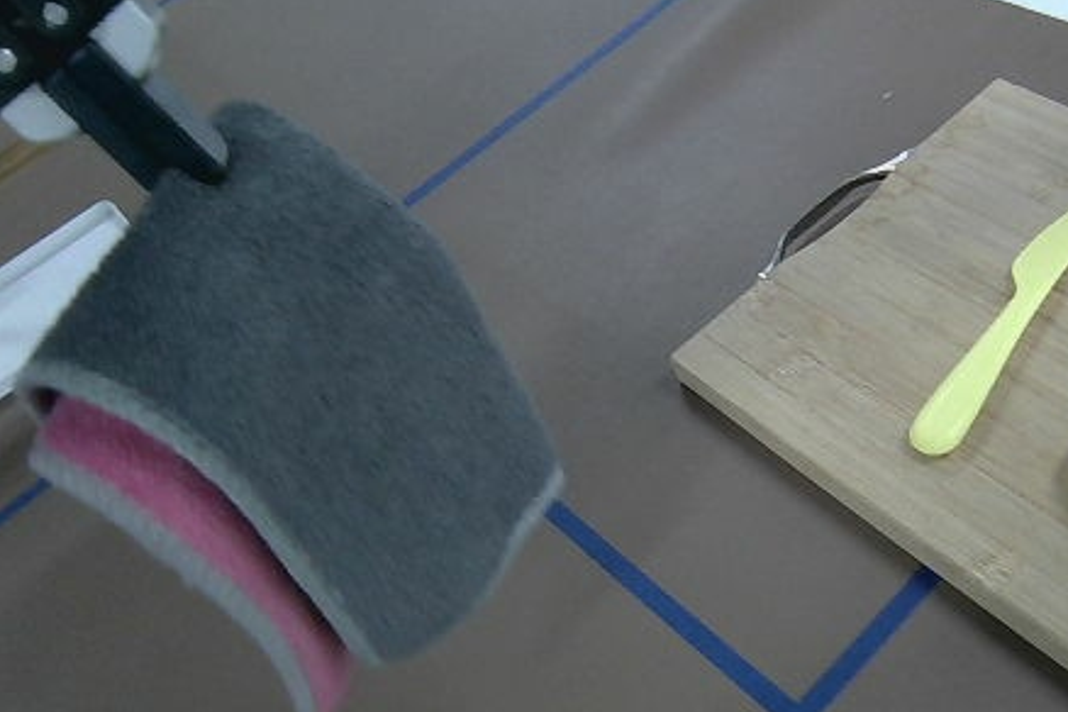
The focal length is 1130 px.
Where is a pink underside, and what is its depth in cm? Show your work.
Position in the image: (93, 440)
Edges: (66, 399), (348, 686)
Apparent span = √((348 - 66)² + (686 - 399)²) = 402 px
Physical span ≈ 10.1 cm
Depth = focal length · physical span / apparent span = 1130 · 10.1 / 402 = 28.4 cm
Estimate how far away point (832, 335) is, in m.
0.518
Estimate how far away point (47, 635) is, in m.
0.549
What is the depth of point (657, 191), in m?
0.631
